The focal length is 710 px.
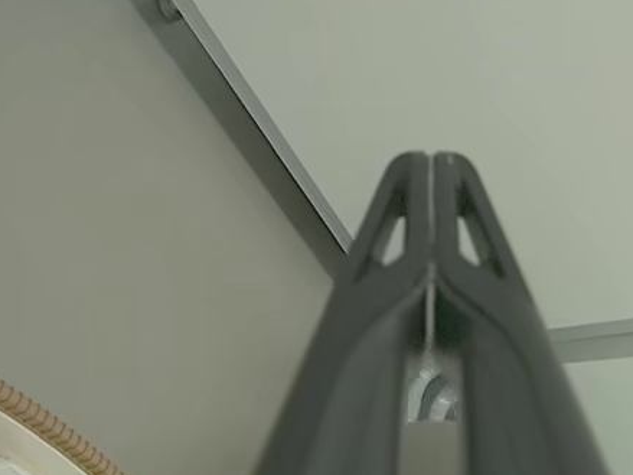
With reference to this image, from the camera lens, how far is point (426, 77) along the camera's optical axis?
2.186 ft

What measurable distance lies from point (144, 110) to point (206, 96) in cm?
10.2

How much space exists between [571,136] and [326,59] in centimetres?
25.8

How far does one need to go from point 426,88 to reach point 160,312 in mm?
334

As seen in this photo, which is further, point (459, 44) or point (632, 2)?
point (459, 44)

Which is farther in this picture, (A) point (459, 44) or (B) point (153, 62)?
(B) point (153, 62)

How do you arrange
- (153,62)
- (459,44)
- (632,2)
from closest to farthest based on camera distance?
(632,2), (459,44), (153,62)

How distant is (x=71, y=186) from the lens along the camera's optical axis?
0.635 meters

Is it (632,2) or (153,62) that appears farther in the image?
(153,62)

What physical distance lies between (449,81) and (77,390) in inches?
16.71

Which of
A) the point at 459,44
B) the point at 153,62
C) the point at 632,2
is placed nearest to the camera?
the point at 632,2

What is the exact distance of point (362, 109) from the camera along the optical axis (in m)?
0.717

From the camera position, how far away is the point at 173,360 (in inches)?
27.93

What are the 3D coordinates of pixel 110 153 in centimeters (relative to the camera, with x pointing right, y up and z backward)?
(-18.9, 8.0, -67.5)

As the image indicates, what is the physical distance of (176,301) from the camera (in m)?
0.723

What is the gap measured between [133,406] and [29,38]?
333mm

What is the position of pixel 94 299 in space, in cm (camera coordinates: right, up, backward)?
(-18.7, -5.0, -64.1)

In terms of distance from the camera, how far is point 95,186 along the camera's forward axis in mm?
656

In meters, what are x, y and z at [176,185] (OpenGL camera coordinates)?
(-0.141, 0.056, -0.744)

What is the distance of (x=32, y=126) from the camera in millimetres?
610

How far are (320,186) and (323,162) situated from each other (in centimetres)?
3.9

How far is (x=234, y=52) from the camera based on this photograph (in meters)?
0.708

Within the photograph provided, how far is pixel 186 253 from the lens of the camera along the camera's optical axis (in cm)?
74.1
